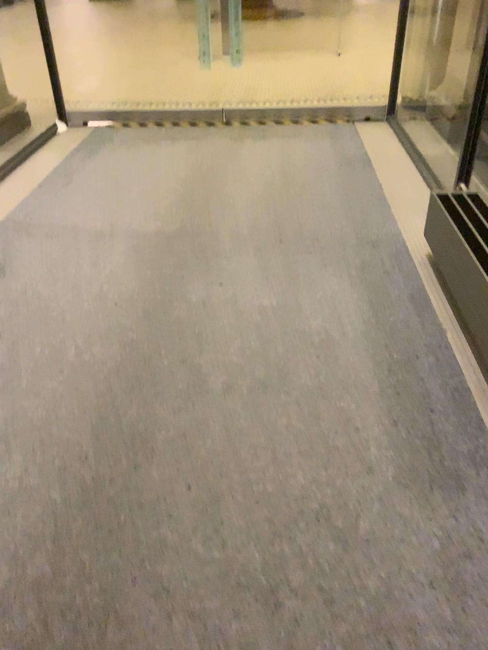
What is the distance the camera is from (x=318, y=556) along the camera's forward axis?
129cm

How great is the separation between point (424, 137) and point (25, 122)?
3203 mm

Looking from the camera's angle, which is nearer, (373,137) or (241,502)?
(241,502)

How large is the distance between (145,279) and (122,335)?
43 centimetres

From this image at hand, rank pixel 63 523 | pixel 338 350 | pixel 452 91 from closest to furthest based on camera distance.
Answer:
pixel 63 523 → pixel 338 350 → pixel 452 91

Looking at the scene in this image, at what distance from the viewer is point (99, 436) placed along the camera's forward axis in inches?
64.3

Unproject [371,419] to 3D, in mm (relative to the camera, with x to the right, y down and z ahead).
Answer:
(394, 311, 1654)

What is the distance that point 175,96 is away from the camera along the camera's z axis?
16.4 ft

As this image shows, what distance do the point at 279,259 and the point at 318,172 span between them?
1239mm

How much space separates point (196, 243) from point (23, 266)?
2.76 feet

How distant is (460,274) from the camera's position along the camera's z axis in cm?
200

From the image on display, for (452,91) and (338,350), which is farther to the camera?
(452,91)

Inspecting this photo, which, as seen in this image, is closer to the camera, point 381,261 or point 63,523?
point 63,523

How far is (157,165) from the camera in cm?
377

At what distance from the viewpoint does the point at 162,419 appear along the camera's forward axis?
169 centimetres

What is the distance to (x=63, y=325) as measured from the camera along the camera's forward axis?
2.15 metres

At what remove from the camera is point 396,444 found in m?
1.57

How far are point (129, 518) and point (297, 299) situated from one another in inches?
45.7

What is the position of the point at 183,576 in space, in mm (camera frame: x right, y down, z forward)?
(-140, 604, 1256)

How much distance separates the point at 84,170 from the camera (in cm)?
374

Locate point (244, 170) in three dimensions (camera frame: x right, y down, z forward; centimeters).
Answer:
(1, -100, 362)

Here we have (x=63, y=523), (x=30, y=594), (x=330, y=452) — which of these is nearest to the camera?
(x=30, y=594)

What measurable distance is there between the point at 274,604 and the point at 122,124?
14.2ft
